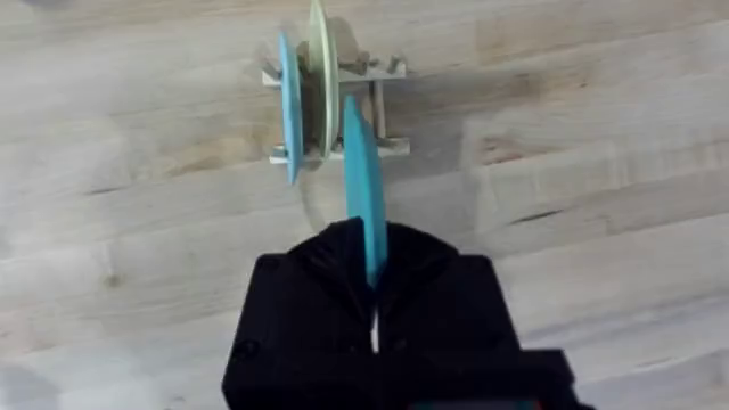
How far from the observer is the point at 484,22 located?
38.0 centimetres

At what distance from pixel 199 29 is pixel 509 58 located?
0.282 metres

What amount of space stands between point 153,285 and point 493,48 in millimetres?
388

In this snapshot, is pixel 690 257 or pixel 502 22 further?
pixel 690 257

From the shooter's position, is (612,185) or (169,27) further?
(612,185)

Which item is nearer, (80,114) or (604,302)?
(80,114)

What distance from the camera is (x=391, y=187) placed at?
394mm

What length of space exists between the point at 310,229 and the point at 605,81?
310mm

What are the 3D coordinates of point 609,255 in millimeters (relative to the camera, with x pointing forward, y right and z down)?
(409, 236, 56)

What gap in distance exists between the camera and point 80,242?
0.387 metres

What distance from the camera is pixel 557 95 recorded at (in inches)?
15.36

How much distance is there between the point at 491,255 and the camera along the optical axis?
40.5cm

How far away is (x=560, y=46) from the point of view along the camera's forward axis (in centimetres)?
38.5

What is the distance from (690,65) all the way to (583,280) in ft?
0.744

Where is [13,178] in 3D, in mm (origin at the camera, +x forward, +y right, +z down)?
(379, -324, -19)

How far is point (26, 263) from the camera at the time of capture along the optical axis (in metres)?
0.387

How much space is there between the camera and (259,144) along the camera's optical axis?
1.260 ft
